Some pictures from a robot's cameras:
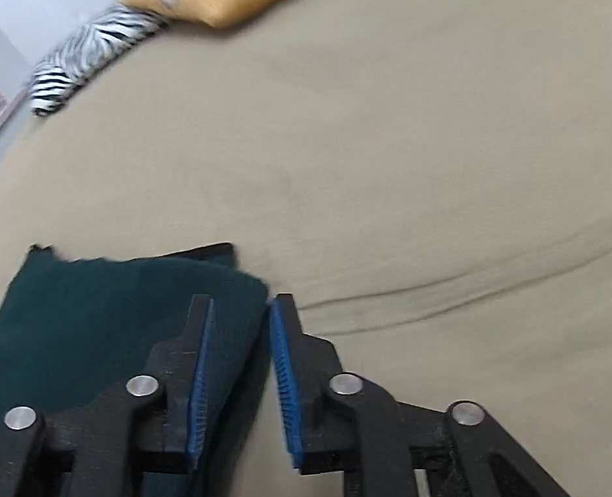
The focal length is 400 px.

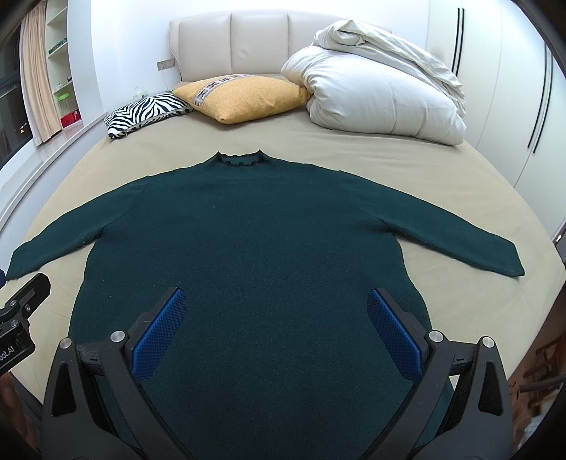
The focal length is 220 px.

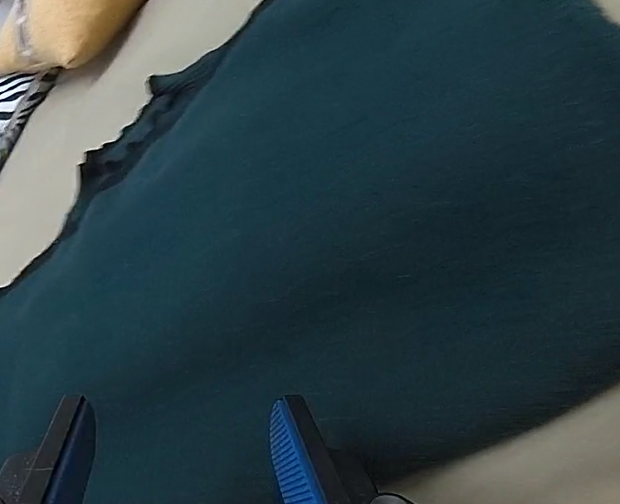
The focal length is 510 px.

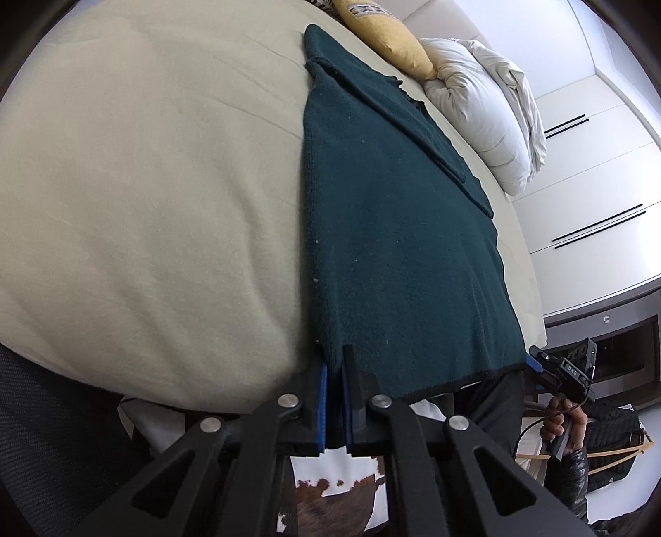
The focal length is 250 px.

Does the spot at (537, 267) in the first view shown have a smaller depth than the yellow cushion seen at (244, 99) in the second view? Yep.
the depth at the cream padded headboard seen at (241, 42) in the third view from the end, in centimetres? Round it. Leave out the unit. 121
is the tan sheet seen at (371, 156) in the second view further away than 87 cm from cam Nope.
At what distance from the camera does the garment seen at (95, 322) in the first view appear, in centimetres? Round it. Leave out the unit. 28
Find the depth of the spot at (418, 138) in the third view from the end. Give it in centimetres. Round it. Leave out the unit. 59
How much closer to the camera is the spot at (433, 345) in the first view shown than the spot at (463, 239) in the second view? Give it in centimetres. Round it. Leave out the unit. 10
